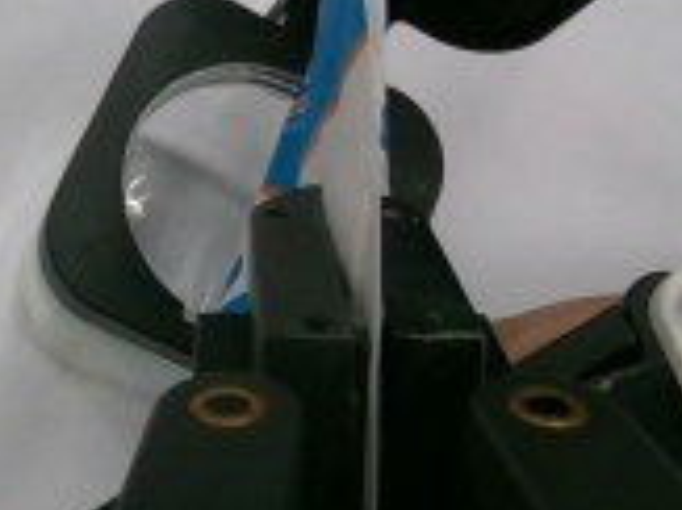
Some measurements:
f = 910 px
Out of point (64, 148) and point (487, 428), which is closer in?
Point (487, 428).
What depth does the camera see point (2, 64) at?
Around 249 mm.
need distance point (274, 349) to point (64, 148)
Around 187 mm.
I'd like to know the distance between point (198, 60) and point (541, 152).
Around 166 mm.
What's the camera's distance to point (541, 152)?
Around 319 mm.
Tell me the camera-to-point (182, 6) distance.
Around 186 mm.
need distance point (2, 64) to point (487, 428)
Around 216 mm.
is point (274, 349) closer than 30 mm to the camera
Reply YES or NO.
NO.
